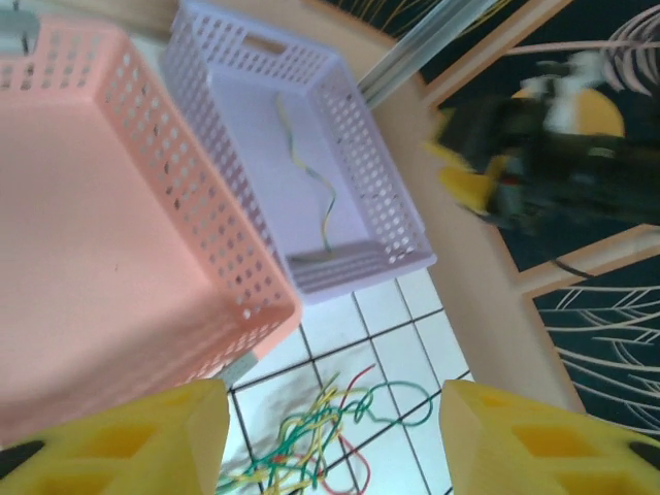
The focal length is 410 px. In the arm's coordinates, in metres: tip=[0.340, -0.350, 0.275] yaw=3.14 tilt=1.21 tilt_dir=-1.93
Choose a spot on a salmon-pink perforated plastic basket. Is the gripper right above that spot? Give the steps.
Salmon-pink perforated plastic basket: at (140, 288)
Where the gripper would land: (54, 481)
Offset right in the picture ≈ 0.015 m
Offset up in the picture ≈ 0.141 m
Picture right, in the arm's axes = (cos(yaw), sin(yaw)) = (cos(3.14), sin(3.14)) = (-1.000, 0.002)
Picture up, in the arm's axes = (-sin(yaw), cos(yaw)) = (-0.002, -1.000)
Move = offset right × picture right + offset up × picture up = 0.015 × (-1.000, 0.002) + 0.141 × (-0.002, -1.000) = (-0.015, -0.141) m
New position = tip + move = (0.340, -0.350) + (-0.015, -0.141) = (0.325, -0.491) m
Distance to move = √((-0.015)² + (-0.141)²) = 0.142 m
Lined up (within 0.02 m)? 0.142 ≥ 0.02, so no
